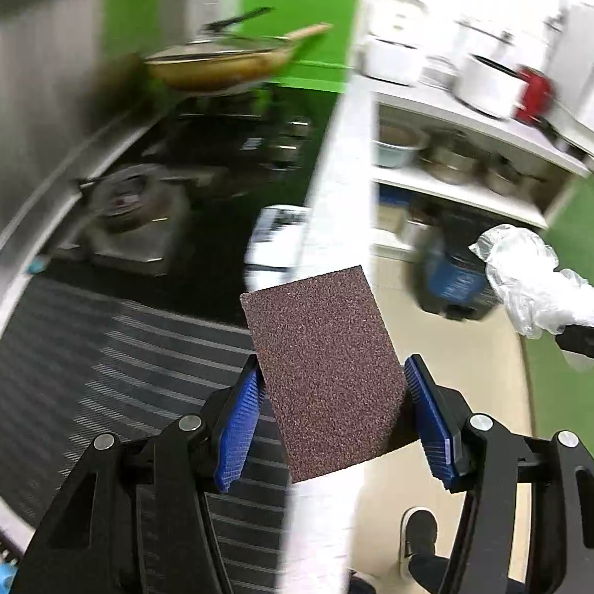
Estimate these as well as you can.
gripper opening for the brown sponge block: 47mm.
